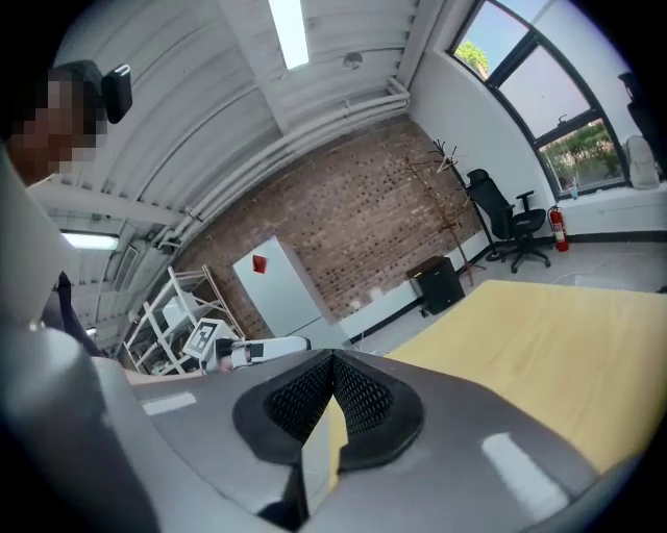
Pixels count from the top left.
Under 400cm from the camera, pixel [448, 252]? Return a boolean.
True

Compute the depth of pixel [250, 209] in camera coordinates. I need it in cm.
~193cm.

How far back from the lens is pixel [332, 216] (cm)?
~190cm.

